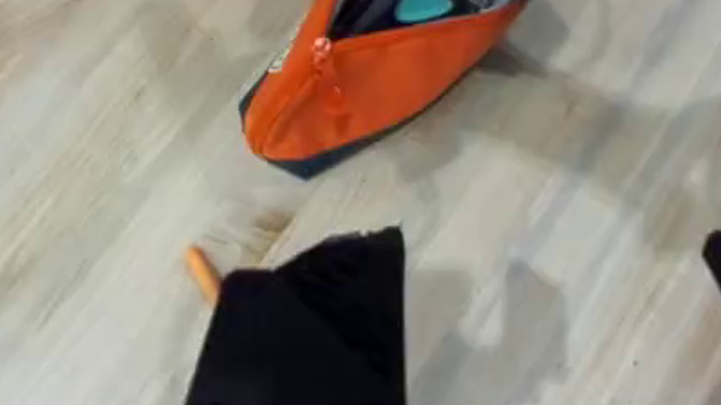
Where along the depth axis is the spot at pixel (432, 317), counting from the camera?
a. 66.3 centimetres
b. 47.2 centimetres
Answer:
b.
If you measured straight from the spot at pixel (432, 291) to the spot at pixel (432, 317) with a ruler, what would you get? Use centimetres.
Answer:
1.8 centimetres.
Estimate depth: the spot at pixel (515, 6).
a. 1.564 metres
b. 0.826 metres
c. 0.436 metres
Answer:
c.
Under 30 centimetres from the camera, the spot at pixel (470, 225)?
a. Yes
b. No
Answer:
b.
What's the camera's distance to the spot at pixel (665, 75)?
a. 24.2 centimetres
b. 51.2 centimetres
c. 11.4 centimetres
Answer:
b.
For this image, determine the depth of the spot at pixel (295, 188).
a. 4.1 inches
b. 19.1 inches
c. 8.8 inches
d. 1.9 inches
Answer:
b.
